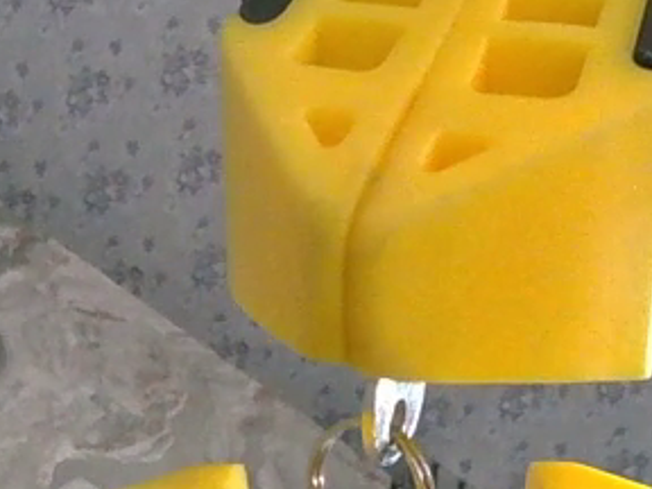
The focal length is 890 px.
Could you estimate how far the surface at (542, 64) is from the camera? Report lengths in cm. The camera sees the surface at (542, 64) at a depth of 8.7 cm.
Tell me how far into the scene the surface at (562, 306) sits, measured from the camera. Report lengths in cm. Looking through the camera, the surface at (562, 306) is about 8.2 cm away.
Estimate depth: the surface at (558, 247). Report lengths in cm. The image puts the surface at (558, 247) at a depth of 7.9 cm.
